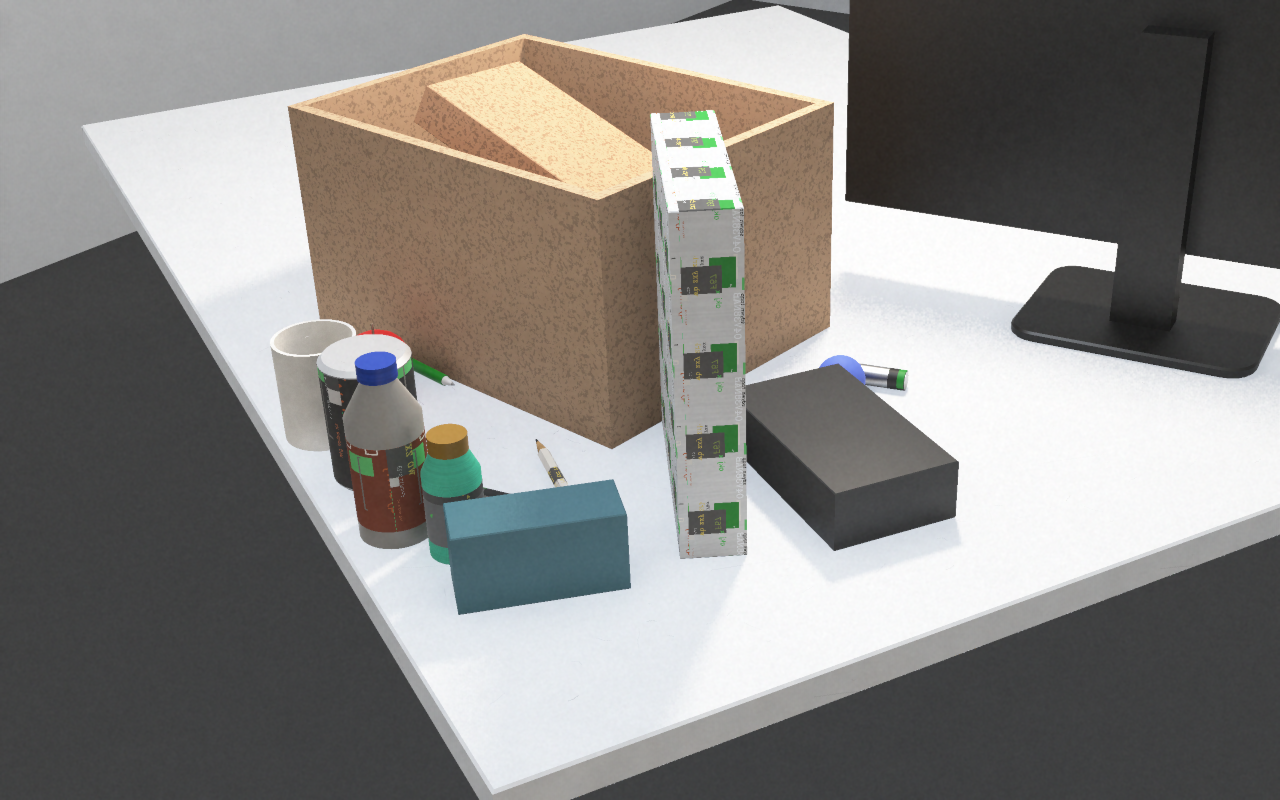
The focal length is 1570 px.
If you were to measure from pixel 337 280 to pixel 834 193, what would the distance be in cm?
60.9

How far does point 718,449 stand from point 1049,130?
1.749 feet

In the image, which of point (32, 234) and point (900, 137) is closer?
point (900, 137)

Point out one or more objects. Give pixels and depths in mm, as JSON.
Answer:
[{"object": "box", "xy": [701, 331], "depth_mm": 1066}, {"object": "monitor", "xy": [1087, 154], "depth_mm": 1423}]

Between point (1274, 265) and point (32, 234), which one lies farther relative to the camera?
point (32, 234)

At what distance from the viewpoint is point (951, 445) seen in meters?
1.283

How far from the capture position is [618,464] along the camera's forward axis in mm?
1278

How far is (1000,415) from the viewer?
132.4cm

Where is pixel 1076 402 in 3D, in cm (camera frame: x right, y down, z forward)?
(37.3, 0.2, 133.9)

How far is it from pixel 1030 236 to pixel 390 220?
0.692m

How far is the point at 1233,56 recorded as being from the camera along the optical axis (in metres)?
1.323

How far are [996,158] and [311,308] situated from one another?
27.05 inches

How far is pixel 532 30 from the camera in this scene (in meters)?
4.561

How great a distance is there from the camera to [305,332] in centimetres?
133.7

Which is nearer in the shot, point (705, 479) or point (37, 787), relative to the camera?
point (705, 479)

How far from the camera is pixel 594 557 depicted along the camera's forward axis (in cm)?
110.3

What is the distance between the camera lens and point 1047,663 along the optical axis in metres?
2.100

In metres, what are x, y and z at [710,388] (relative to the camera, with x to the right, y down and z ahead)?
(0.049, -0.008, 1.087)
